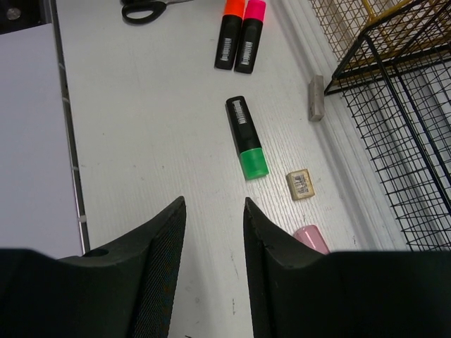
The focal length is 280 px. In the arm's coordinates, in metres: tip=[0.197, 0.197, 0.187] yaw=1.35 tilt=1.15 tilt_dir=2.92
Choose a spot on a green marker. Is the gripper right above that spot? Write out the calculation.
Green marker: at (252, 161)
Where the gripper would land: (220, 226)
Offset right in the image ≈ 0.037 m
Offset up in the image ≈ 0.073 m
Image right, in the arm's axes = (cos(yaw), sin(yaw)) = (cos(1.35), sin(1.35)) = (0.219, 0.976)
Image up, in the arm's axes = (-sin(yaw), cos(yaw)) = (-0.976, 0.219)
Move = offset right * image right + offset up * image up = 0.037 * (0.219, 0.976) + 0.073 * (-0.976, 0.219) = (-0.063, 0.052) m
Goal = tip + move = (0.197, 0.197) + (-0.063, 0.052) = (0.134, 0.249) m
Distance to move = sqrt((-0.063)^2 + 0.052^2) = 0.082 m
Lined up (within 0.02 m)? 0.082 >= 0.02, so no
